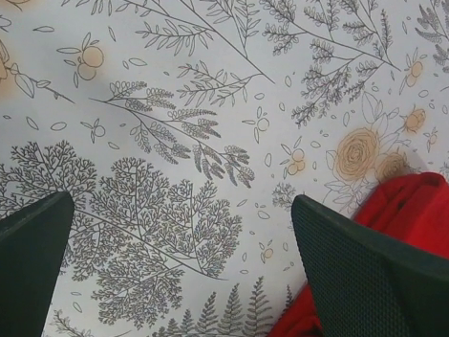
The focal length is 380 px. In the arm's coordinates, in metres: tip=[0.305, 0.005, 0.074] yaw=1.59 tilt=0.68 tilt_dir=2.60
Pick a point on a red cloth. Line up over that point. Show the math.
Red cloth: pixel (414, 208)
Where the gripper would land: (136, 158)
Error right in the image ≈ 0.190 m
Error up in the image ≈ -0.052 m
Image right, in the arm's axes = (cos(yaw), sin(yaw)) = (cos(1.59), sin(1.59)) = (-0.019, 1.000)
Image up, in the arm's axes = (-sin(yaw), cos(yaw)) = (-1.000, -0.019)
Move = error right × image right + error up × image up = 0.190 × (-0.019, 1.000) + (-0.052) × (-1.000, -0.019) = (0.048, 0.191) m
New position = tip + move = (0.305, 0.005) + (0.048, 0.191) = (0.353, 0.196) m
Length of the move = √(0.048² + 0.191²) = 0.197 m
Lined up already (within 0.02 m)? 0.197 ≥ 0.02, so no
